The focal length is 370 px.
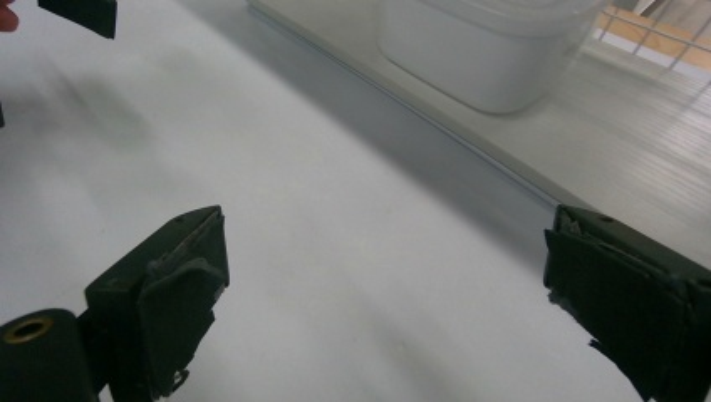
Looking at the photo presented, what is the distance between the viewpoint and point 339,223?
19.9 cm

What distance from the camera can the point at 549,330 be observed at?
0.546ft

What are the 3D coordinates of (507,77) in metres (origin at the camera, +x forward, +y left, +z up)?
(0.208, -0.087, 0.070)

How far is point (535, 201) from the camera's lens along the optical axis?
20.7cm

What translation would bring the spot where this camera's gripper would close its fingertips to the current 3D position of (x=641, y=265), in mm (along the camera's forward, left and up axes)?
(-45, -44, -6)

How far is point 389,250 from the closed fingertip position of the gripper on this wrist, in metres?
0.08

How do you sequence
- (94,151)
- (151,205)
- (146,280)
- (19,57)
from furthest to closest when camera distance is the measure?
(19,57), (94,151), (151,205), (146,280)

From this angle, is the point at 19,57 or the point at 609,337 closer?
the point at 609,337

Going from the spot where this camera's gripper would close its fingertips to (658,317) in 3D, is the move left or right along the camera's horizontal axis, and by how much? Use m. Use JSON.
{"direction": "right", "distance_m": 0.044}

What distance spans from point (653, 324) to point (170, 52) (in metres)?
0.34

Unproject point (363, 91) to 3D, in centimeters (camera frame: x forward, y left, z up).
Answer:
(26.5, -0.6, 8.0)

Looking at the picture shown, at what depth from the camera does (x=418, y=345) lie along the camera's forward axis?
163mm

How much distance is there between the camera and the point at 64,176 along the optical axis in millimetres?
216

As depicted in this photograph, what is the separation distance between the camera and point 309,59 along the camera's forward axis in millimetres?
287

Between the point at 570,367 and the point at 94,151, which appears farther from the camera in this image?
the point at 94,151

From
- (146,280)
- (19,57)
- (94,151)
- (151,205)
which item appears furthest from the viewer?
(19,57)

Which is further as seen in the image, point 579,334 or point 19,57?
point 19,57

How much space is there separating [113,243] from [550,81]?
0.28m

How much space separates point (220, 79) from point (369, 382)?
0.23 m

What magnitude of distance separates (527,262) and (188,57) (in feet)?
0.93

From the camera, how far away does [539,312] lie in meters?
0.17

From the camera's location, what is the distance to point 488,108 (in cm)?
22.5

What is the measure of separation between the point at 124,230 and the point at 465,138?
20.1 centimetres

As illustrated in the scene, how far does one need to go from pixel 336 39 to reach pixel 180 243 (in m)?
0.24

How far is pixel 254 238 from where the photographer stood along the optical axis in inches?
7.64

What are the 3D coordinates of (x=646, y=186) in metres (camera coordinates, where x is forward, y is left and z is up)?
(0.192, -0.155, 0.007)

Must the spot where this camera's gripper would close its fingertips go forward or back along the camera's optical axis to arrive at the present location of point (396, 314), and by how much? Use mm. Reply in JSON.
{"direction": "forward", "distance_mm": 58}
